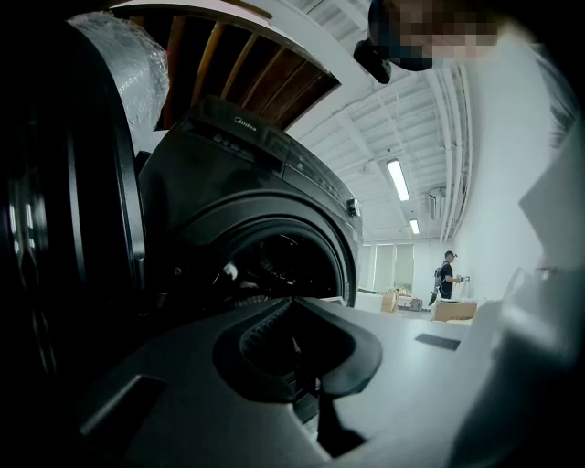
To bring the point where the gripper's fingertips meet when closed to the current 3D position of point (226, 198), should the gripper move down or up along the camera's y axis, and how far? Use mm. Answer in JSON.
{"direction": "up", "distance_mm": 99}

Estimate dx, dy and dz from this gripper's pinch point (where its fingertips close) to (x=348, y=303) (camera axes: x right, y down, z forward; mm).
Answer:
(171, 165, 262)

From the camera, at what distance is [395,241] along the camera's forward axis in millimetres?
4977

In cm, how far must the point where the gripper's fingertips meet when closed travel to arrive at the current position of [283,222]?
15.6

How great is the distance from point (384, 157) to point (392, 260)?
15.441ft

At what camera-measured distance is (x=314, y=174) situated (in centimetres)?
30.5

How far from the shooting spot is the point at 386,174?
2.051 meters

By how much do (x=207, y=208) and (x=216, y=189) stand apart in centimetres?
3.0

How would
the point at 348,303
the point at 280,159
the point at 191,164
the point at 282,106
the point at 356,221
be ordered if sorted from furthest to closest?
the point at 282,106 > the point at 356,221 > the point at 348,303 > the point at 280,159 > the point at 191,164

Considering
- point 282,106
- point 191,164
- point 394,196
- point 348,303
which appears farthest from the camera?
point 394,196

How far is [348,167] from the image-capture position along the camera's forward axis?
94.86 inches

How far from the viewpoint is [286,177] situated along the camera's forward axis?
9.83 inches

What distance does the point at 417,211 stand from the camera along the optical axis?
9.831 ft

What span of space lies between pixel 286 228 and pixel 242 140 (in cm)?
17.5

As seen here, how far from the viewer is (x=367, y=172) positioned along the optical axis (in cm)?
237.0

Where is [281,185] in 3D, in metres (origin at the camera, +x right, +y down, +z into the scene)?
(-0.015, -0.082, 0.240)

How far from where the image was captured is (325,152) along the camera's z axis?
7.220 ft

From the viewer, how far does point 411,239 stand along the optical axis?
4.519m

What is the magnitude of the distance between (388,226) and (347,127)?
4.006m

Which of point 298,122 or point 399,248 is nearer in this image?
point 298,122

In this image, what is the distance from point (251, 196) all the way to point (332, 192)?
218 millimetres

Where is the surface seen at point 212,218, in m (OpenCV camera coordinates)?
(-0.103, -0.017, 0.170)

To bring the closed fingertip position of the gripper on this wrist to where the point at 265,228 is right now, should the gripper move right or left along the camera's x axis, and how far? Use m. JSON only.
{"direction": "left", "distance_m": 0.047}

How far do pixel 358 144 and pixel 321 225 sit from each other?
6.757ft

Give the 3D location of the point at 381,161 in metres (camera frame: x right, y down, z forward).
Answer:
(1.454, -1.104, 1.812)

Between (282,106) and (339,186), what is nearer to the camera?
(339,186)

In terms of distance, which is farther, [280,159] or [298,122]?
[298,122]
